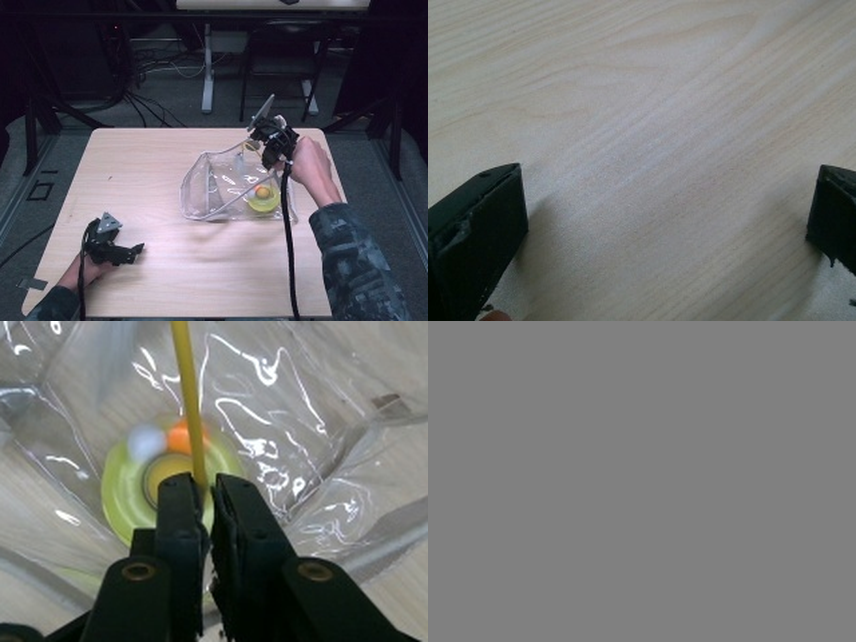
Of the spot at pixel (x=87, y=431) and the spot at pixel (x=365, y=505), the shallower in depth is the spot at pixel (x=87, y=431).
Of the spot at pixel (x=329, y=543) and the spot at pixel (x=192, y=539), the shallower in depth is the spot at pixel (x=192, y=539).
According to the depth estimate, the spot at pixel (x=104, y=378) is 27 cm from the camera.
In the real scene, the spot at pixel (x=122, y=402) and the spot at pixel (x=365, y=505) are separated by 20 cm, point to point.
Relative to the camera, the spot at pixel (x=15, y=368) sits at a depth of 26 cm.
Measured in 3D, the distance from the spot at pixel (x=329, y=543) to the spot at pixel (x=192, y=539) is 26 cm.
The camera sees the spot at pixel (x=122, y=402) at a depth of 28 cm.
